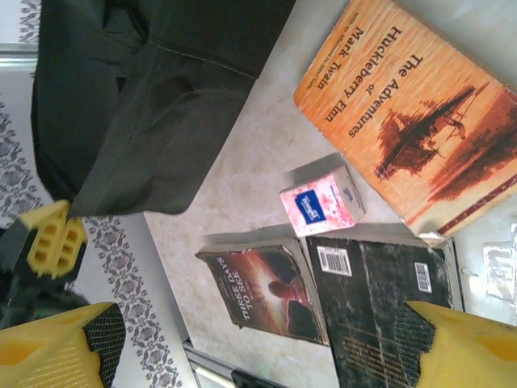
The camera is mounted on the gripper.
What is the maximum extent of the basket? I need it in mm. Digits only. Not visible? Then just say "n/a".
n/a

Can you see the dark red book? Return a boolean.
True

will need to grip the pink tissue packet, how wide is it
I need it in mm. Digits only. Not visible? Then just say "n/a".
52

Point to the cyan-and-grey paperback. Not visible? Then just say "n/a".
n/a

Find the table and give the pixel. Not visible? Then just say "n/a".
258,162

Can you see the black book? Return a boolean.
True

